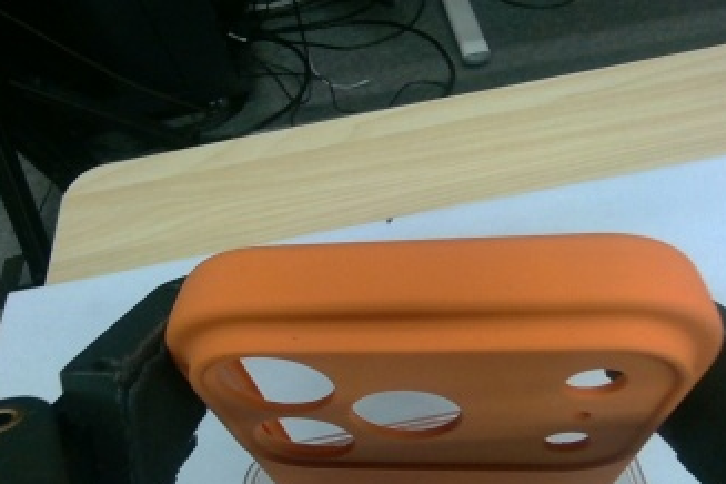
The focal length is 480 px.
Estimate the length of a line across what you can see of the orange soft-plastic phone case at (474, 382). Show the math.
Physical size: about 7.0 cm
Opposite edges: (192, 382), (693, 382)
Apparent size = 693 - 192 = 501 px
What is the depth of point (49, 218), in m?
1.12
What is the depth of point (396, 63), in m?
1.28
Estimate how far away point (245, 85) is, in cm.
125.1
